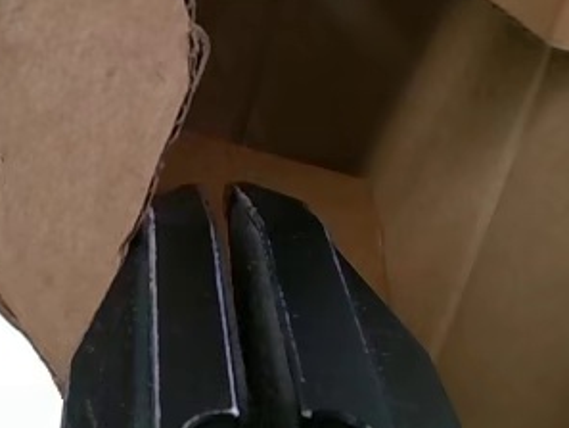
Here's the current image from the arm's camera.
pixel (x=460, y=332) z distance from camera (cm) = 11
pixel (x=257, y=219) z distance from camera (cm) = 8
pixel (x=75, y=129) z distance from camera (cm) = 10
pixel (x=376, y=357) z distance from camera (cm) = 7
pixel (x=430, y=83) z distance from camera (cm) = 14
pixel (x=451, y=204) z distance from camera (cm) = 12
